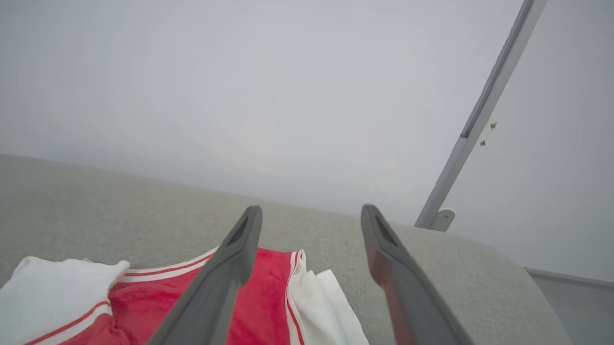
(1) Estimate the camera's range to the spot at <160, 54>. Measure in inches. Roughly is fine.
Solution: around 16 in
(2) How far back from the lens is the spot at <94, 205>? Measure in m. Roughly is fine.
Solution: around 0.36 m
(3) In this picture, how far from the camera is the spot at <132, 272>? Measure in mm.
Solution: around 268 mm
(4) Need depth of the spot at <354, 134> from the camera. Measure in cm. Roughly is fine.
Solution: around 46 cm
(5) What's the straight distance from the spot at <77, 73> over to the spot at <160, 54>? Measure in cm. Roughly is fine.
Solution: around 19 cm
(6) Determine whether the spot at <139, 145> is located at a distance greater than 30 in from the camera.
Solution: no
